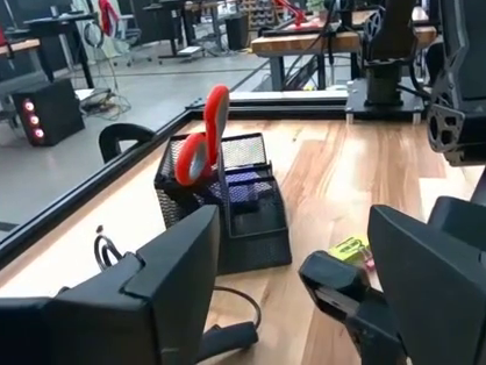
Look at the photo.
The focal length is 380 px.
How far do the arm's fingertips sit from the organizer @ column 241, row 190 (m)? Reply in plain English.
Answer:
Looks like 0.323 m.
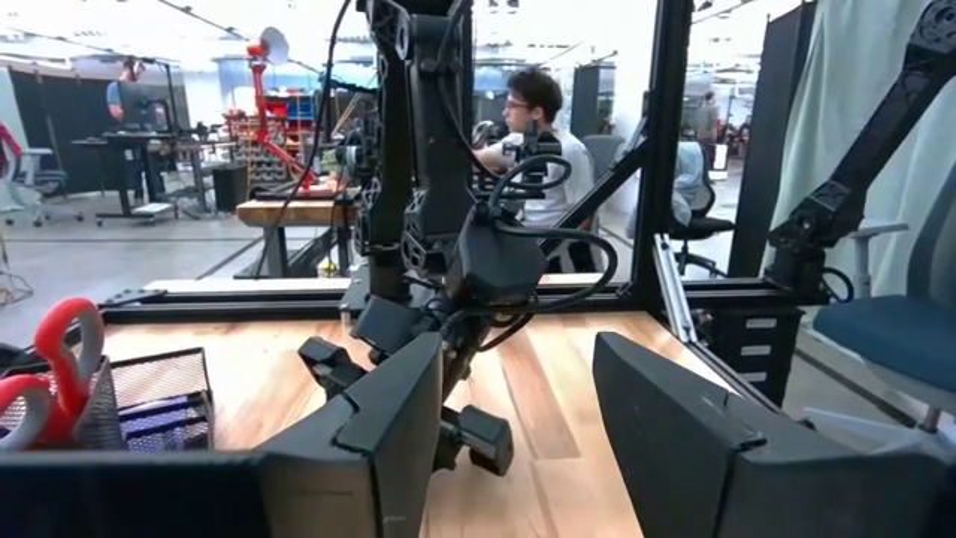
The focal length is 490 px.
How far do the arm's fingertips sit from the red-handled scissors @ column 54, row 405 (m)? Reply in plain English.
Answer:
Looks like 0.261 m.
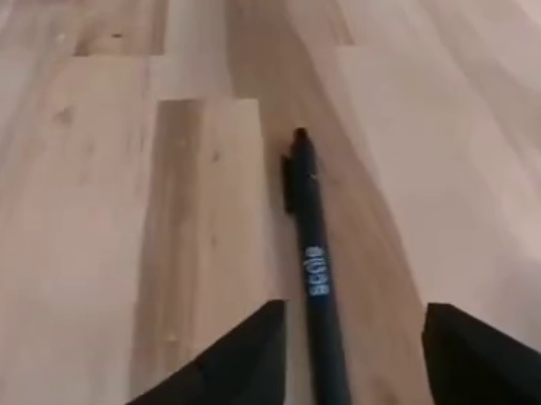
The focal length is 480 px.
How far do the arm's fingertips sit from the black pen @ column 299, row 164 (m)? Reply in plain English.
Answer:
Looks like 0.090 m.
